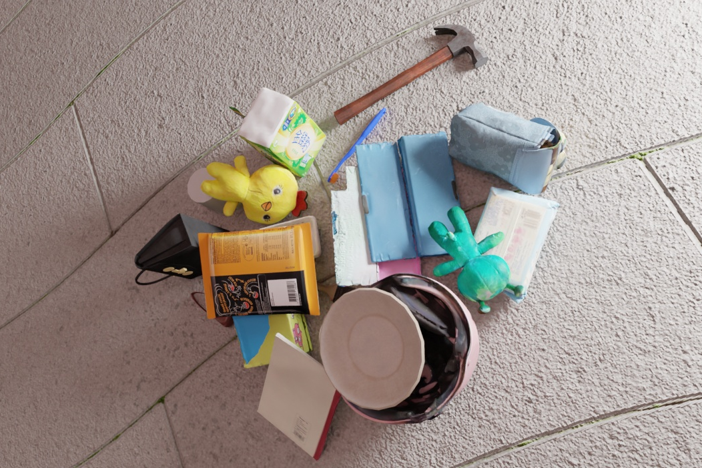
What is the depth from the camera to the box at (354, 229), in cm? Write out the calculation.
Edge pixels: (350, 165), (350, 286)
True span parallel to the image plane ~ 22.0 cm
Span in the image = 286 - 165 = 121 px
Focal length ~ 610 px
Distance from the camera = focal length * true span / span in the image = 610 * 22.0 / 121 = 110.9 cm
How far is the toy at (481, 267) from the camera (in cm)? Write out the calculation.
Edge pixels: (431, 223), (521, 296)
True span parallel to the image plane ~ 18.7 cm
Span in the image = sqrt((521 - 431)**2 + (296 - 223)**2) = 116 px
Distance from the camera = focal length * true span / span in the image = 610 * 18.7 / 116 = 98.3 cm
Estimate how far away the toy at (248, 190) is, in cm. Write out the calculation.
Edge pixels: (203, 181), (305, 208)
True span parallel to the image plane ~ 20.9 cm
Span in the image = sqrt((305 - 203)**2 + (208 - 181)**2) = 106 px
Distance from the camera = focal length * true span / span in the image = 610 * 20.9 / 106 = 120.3 cm
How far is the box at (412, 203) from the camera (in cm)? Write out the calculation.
Edge pixels: (405, 135), (422, 256)
True span parallel to the image plane ~ 21.9 cm
Span in the image = sqrt((422 - 405)**2 + (256 - 135)**2) = 122 px
Distance from the camera = focal length * true span / span in the image = 610 * 21.9 / 122 = 109.5 cm
